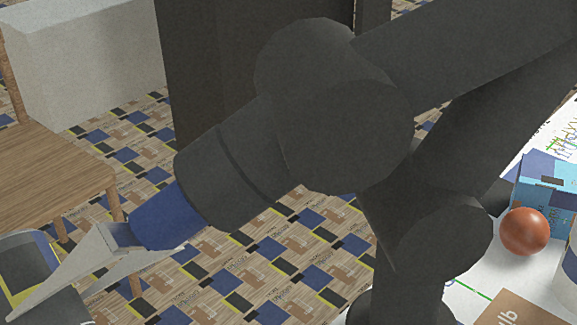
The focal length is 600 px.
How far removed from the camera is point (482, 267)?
0.705m

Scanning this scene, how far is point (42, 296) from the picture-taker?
422mm

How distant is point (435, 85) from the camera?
391 mm

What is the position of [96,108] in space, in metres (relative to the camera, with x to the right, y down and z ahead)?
(-0.826, -0.234, 2.659)

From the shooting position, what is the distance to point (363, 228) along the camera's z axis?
2.059 metres

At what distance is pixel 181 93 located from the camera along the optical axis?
7.173 ft

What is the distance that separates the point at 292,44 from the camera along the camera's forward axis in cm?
40.8

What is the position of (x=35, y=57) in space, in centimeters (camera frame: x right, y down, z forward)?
(-96.2, -39.9, 236.8)

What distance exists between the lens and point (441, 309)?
2.003ft

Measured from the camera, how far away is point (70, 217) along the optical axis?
2136 millimetres

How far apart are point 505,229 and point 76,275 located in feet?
1.630

